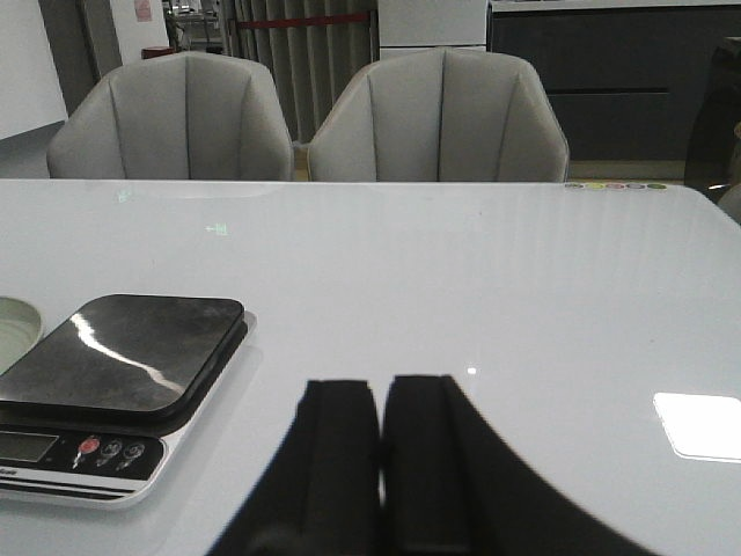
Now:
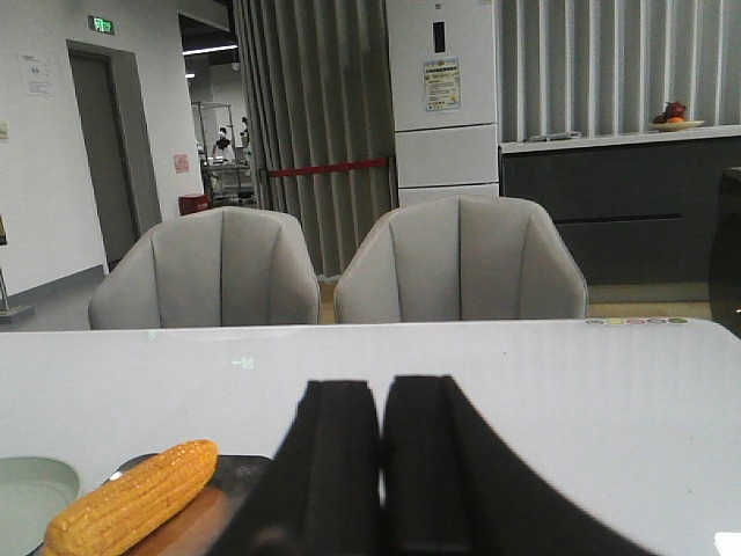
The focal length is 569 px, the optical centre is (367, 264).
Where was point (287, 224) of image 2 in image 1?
[258, 73]
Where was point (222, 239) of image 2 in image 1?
[187, 86]
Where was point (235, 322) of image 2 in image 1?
[205, 176]
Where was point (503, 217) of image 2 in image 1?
[489, 74]
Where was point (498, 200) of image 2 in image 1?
[485, 56]
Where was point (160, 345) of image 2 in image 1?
[124, 195]
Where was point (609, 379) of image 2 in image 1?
[583, 238]
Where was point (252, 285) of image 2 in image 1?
[222, 139]
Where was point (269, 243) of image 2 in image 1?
[238, 94]
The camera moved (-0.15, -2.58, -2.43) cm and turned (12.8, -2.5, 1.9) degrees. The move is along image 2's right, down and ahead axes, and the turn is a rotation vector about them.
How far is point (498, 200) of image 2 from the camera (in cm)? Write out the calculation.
Same point in image 1: (485, 56)
Lens distortion: small
With the camera's turn undone = (485, 56) rotated by (-12.8, 2.5, -1.9) degrees = (499, 186)
Parallax in y = 186 - 200 = -14 px
Pixels from centre = 186 - 264 = -78 px
Depth = (focal length * move down - pixels from centre * move ahead) / parallax = (569 * (-2.58) - (-78) * (-2.43)) / (-14) = (-1468.02 - 189.54) / (-14) = -1657.56 / (-14) = 118.4 cm
